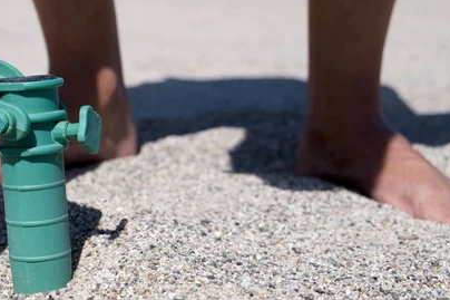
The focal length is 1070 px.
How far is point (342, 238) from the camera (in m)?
0.961
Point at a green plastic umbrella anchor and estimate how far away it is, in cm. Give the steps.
Pixel: (29, 167)
Edge pixels: (9, 65), (54, 288)
Size in pixels = √((54 - 9)² + (288 - 65)²) = 227 px
Physical size ≈ 17.2 cm
Distance = focal length × physical size / size in pixels = 1070 × 17.2 / 227 = 81.1 cm
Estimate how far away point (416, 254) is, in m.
0.927
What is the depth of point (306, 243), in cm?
94.0
